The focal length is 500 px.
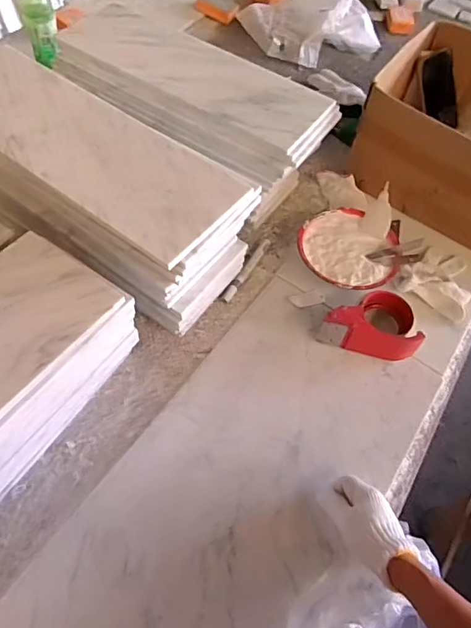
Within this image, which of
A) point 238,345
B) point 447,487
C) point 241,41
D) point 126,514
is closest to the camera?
point 126,514

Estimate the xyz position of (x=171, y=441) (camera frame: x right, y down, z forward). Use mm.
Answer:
(-84, 166, 668)

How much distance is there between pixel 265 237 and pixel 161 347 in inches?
10.83

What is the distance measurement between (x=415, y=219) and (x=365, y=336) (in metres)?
0.304

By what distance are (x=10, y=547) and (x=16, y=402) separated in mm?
228

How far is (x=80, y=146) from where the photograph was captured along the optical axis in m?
0.616

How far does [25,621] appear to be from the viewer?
56.5cm

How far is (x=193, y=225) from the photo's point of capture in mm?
556

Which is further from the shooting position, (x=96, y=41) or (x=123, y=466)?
(x=96, y=41)

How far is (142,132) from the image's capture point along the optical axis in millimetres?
631

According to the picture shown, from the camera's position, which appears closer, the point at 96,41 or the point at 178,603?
the point at 178,603

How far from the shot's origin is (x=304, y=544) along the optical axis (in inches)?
24.34

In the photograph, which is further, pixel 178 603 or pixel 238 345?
pixel 238 345

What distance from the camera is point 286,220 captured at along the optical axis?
884 millimetres

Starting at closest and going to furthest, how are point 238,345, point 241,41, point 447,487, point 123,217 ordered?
point 123,217 → point 238,345 → point 241,41 → point 447,487

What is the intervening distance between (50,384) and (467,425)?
4.451 ft

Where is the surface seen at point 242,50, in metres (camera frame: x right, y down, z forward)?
(0.018, -0.662, 1.209)

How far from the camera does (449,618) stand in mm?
457

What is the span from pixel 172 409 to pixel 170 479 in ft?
0.304

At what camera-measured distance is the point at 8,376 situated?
497 mm

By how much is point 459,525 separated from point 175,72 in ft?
3.664

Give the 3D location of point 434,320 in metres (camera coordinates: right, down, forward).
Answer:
(0.314, 0.009, 0.775)

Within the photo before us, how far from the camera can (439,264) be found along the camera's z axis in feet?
2.722
